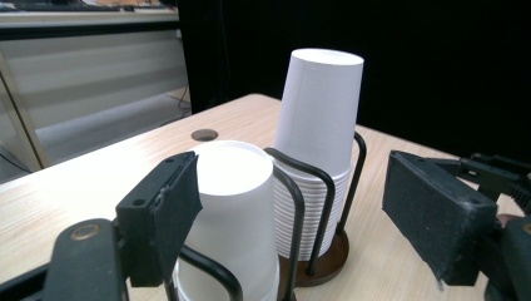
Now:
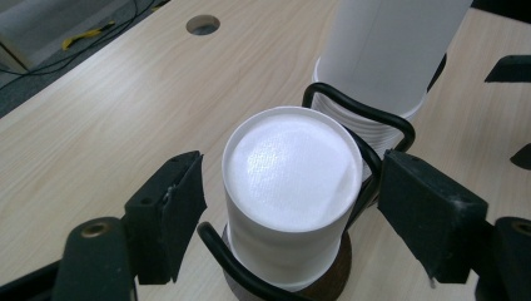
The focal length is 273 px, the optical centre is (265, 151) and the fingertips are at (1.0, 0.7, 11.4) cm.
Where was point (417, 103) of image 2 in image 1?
[343, 170]
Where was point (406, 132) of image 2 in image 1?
[328, 185]
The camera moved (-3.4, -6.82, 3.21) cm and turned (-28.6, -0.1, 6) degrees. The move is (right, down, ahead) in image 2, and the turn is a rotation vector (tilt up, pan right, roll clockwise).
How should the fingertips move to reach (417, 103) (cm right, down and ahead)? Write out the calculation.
Same point in image 1: (343, 170)
Lens distortion: small
Without the rotation = (343, 170) rotated by (28.6, 0.1, -6) degrees = (346, 16)
Parallax in y = 16 - 103 = -87 px
Pixels from centre = 16 - 151 = -135 px
Depth = (focal length * move down - pixels from centre * move ahead) / parallax = (273 * (-6.82) - (-135) * 3.21) / (-87) = (-1861.86 - (-433.35)) / (-87) = -1428.51 / (-87) = 16.4 cm
Right of the camera = (x - centre x) * depth / focal length = (417 - 265) * 16.4 / 273 = 9.1 cm
Down from the camera = (y - centre y) * depth / focal length = (103 - 151) * 16.4 / 273 = -2.9 cm
From the fingertips = (right, down, depth) - fingertips = (9.1, -2.9, 16.4) - (1.0, 0.7, 11.4) = (8.1, -3.6, 5.0) cm
Would closing now pinch that exact spot? no
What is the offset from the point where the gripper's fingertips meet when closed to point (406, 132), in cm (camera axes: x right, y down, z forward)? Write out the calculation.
Same point in image 1: (328, 185)
Lens distortion: small
Without the rotation = (328, 185) rotated by (28.6, 0.1, -6) degrees = (329, 36)
Parallax in y = 36 - 132 = -96 px
Pixels from centre = 36 - 151 = -115 px
Depth = (focal length * move down - pixels from centre * move ahead) / parallax = (273 * (-6.82) - (-115) * 3.21) / (-96) = (-1861.86 - (-369.15)) / (-96) = -1492.71 / (-96) = 15.5 cm
Right of the camera = (x - centre x) * depth / focal length = (406 - 265) * 15.5 / 273 = 8.0 cm
Down from the camera = (y - centre y) * depth / focal length = (132 - 151) * 15.5 / 273 = -1.1 cm
From the fingertips = (right, down, depth) - fingertips = (8.0, -1.1, 15.5) - (1.0, 0.7, 11.4) = (7.0, -1.8, 4.1) cm
Would closing now pinch that exact spot? no
